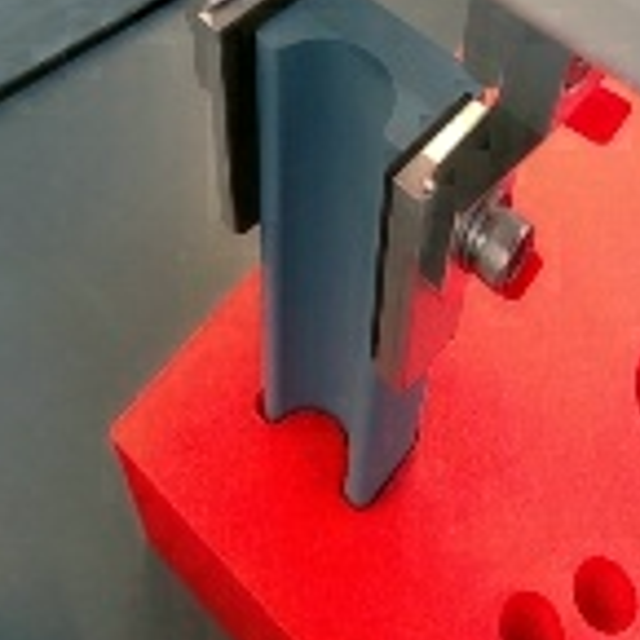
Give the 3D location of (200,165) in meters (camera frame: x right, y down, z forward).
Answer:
(-0.055, -0.053, 0.319)

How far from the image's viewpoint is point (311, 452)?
7.84 inches

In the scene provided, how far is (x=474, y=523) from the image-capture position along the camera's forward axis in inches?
7.39

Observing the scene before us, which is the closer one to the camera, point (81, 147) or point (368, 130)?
point (368, 130)

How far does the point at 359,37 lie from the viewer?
143 millimetres

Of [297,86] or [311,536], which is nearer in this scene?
[297,86]

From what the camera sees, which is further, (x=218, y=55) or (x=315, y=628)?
(x=315, y=628)

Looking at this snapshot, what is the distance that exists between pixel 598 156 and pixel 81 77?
0.806 ft

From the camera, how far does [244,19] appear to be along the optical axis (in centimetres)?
14.4

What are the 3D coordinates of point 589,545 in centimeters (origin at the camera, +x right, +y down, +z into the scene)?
(7.3, 4.6, 18.5)

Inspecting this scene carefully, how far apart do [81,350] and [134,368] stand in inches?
0.90

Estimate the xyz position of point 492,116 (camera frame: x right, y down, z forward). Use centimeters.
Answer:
(2.8, -2.5, 11.6)

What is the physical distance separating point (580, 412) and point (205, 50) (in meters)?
0.133

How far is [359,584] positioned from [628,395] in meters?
0.094

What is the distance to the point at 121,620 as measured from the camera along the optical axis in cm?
21.5

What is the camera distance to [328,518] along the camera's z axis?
189 mm

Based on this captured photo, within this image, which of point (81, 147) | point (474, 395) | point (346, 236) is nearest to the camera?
point (346, 236)

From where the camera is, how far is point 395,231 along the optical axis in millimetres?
122

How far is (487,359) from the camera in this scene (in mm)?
216

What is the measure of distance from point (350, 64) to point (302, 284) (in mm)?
45

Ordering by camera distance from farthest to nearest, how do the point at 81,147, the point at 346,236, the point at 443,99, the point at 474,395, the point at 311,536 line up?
the point at 81,147 → the point at 474,395 → the point at 311,536 → the point at 346,236 → the point at 443,99

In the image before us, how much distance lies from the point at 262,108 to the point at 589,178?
15.2 centimetres

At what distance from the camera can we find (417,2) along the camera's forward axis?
38.0 cm
